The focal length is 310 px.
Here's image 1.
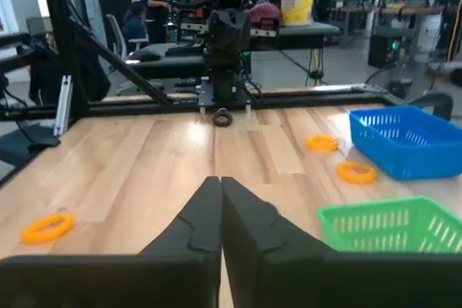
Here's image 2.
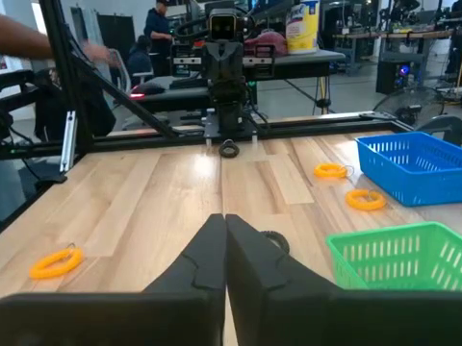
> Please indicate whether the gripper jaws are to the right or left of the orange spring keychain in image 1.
right
